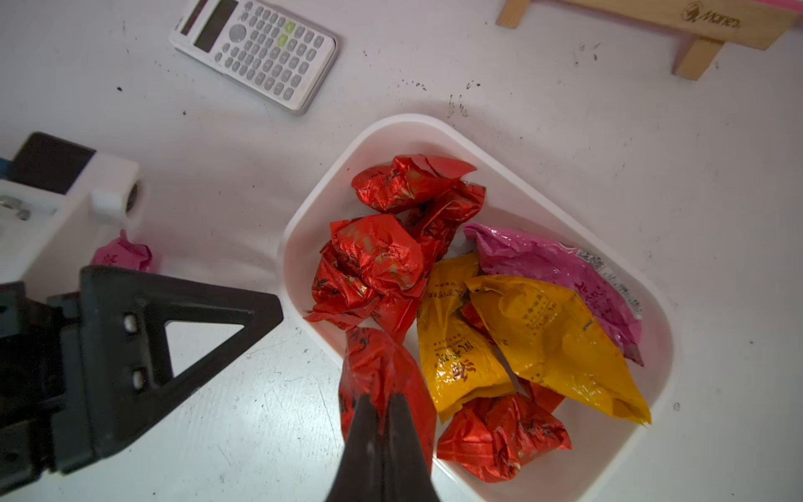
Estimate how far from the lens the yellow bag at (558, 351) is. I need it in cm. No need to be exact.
approx. 16 centimeters
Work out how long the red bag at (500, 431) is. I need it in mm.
approx. 68 millimeters
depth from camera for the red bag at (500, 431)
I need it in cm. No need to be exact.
approx. 16 centimeters
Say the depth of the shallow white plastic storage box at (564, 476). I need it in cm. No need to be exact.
approx. 18 centimeters
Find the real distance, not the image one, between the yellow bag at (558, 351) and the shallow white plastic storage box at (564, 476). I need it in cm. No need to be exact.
approx. 8 centimeters
